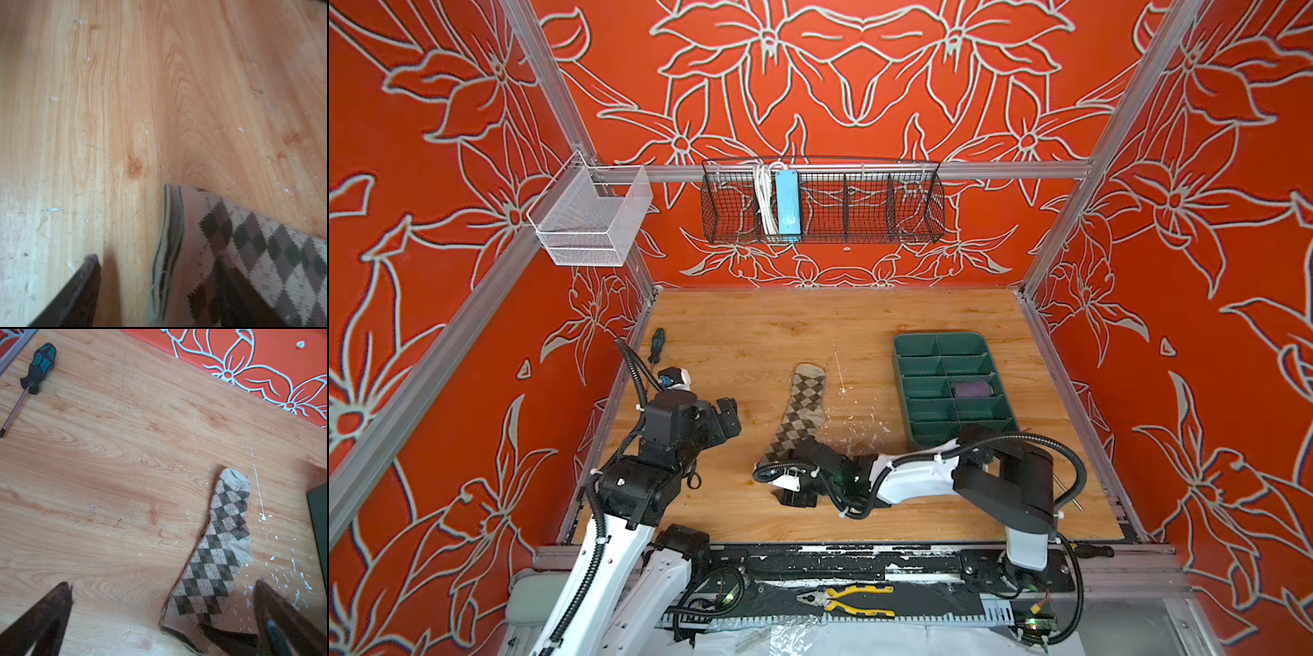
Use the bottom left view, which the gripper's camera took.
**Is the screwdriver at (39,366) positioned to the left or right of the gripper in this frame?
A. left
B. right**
A.

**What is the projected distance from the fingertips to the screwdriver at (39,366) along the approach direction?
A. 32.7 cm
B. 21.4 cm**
A.

